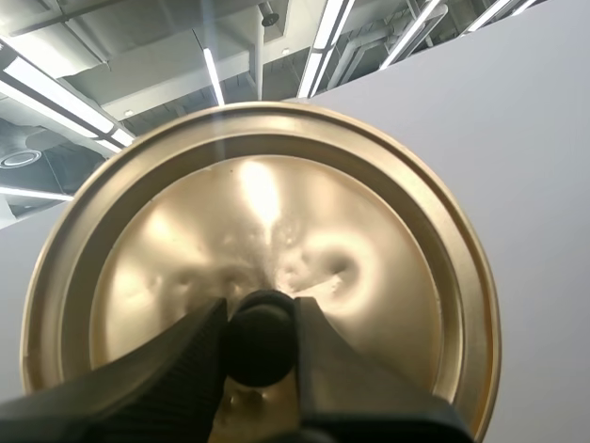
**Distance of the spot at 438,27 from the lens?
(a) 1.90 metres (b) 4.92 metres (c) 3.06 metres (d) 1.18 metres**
(c)

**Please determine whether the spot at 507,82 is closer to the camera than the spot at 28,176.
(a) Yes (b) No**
(a)

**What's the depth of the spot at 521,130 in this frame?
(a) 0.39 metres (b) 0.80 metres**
(a)

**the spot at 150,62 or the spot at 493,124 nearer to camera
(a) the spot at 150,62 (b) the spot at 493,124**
(b)

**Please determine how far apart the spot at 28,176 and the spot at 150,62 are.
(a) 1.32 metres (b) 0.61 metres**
(a)

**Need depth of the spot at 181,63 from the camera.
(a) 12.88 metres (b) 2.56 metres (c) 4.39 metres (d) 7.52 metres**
(b)

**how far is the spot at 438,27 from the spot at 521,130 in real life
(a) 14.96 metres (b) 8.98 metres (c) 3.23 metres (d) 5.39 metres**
(c)

